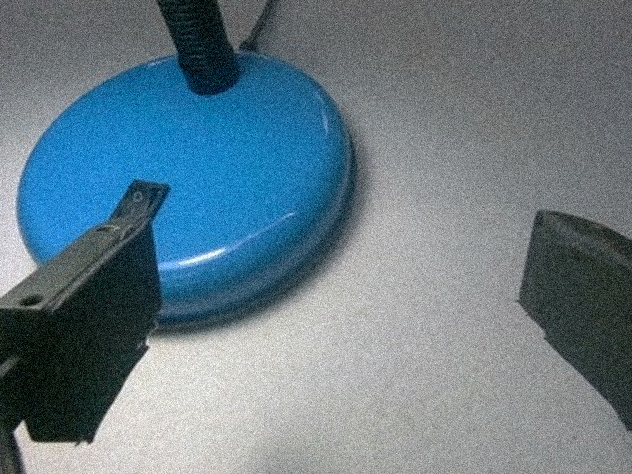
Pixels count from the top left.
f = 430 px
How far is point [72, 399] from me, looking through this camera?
About 0.065 m.
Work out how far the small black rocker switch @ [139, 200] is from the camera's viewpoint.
0.151 m, roughly.
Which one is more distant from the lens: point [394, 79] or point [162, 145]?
Point [394, 79].
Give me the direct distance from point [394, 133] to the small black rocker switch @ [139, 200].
Close to 0.115 m.
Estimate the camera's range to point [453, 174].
That's 0.182 m.
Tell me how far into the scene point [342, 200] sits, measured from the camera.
That's 0.165 m.
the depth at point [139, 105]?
Roughly 0.183 m.
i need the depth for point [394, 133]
Around 0.198 m.
